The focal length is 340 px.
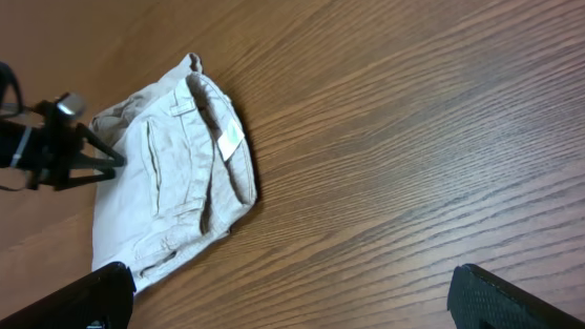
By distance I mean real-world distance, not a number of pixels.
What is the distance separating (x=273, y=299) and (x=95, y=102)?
61.3 cm

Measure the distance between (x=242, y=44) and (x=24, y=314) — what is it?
0.48 metres

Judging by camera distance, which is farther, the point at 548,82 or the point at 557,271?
the point at 548,82

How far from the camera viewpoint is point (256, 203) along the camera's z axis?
418 mm

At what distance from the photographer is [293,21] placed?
1.474 feet

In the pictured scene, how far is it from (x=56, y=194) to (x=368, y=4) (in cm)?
74.6

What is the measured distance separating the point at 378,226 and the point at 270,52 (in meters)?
0.28

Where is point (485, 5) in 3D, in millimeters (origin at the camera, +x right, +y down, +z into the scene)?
(181, -149, 314)

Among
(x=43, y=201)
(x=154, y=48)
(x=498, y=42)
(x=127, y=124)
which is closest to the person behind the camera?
(x=498, y=42)

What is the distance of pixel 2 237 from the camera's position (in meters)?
0.87

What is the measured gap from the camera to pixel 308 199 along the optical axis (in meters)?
0.38

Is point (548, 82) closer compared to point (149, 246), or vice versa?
point (548, 82)

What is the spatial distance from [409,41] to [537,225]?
0.680 ft

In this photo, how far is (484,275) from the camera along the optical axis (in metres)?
0.08

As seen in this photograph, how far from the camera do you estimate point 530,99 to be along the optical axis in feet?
0.91

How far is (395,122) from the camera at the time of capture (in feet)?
1.12

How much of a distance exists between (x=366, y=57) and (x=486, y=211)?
20.1cm

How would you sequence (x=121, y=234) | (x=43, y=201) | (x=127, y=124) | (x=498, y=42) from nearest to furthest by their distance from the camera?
(x=498, y=42) → (x=121, y=234) → (x=127, y=124) → (x=43, y=201)

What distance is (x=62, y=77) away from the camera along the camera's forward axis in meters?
0.83

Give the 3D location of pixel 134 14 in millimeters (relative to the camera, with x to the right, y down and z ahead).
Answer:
(-333, -318, 707)

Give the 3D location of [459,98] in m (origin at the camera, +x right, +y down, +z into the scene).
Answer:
(0.153, -0.061, 0.310)

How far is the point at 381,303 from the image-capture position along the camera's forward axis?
0.31 metres

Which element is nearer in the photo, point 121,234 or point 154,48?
point 121,234
